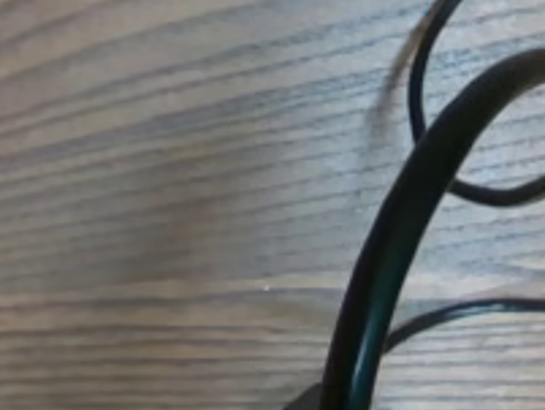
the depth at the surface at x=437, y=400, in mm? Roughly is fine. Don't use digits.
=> Three hundred thirty-two millimetres.
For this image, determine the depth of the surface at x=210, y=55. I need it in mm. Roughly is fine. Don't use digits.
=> Three hundred twenty-seven millimetres.
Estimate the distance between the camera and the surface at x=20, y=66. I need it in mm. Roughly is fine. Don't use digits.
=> Three hundred twenty-nine millimetres.
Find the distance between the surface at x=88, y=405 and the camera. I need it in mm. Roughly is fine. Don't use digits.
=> Three hundred thirty-four millimetres.
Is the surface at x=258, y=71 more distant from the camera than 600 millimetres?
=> No.
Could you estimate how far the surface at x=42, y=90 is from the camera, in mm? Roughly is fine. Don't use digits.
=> Three hundred twenty-nine millimetres.
